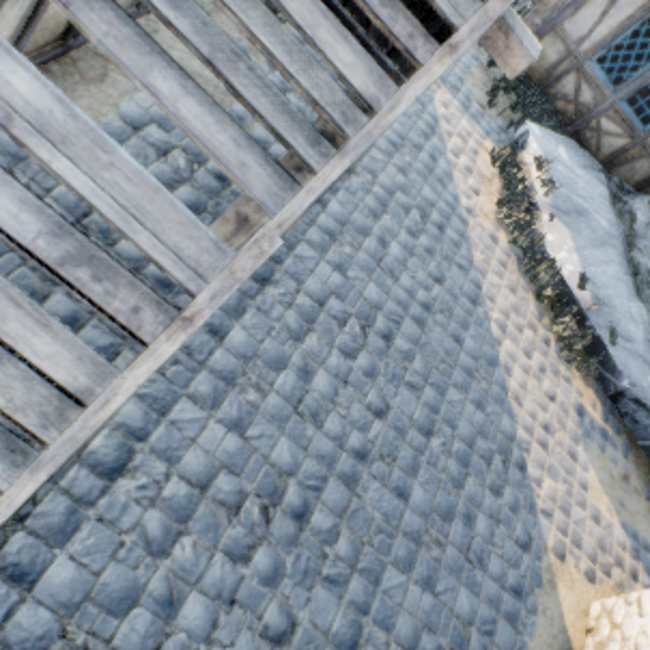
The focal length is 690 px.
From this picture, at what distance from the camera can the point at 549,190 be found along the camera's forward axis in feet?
30.2

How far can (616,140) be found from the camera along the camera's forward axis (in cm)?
1121

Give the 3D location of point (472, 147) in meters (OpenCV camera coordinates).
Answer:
(2.05, -2.44, 9.17)

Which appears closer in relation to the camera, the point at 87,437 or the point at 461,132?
the point at 87,437

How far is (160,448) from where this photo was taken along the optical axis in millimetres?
4603

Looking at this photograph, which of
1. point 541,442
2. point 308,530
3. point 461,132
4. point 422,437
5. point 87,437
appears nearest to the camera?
point 87,437

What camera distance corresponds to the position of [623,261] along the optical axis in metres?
9.73

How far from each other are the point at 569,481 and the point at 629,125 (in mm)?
6772

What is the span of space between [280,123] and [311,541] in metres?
3.05

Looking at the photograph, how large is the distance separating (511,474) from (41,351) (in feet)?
16.3

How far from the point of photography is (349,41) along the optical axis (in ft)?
10.5

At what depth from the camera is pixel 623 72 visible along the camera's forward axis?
413 inches

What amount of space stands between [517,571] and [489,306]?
2.94 metres

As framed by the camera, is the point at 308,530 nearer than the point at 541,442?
Yes

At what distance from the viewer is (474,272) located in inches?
309

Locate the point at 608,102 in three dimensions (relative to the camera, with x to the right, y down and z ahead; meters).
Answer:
(4.75, -3.75, 10.84)

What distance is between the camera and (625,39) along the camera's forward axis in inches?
401

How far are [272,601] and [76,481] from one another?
1443 mm

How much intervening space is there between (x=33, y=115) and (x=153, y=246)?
65 centimetres

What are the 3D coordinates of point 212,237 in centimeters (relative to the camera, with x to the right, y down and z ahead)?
(-46, -38, 309)

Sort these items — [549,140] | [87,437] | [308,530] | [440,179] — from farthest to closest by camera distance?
[549,140] → [440,179] → [308,530] → [87,437]

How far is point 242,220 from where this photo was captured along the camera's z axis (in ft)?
16.9

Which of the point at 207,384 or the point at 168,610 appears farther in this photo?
the point at 207,384
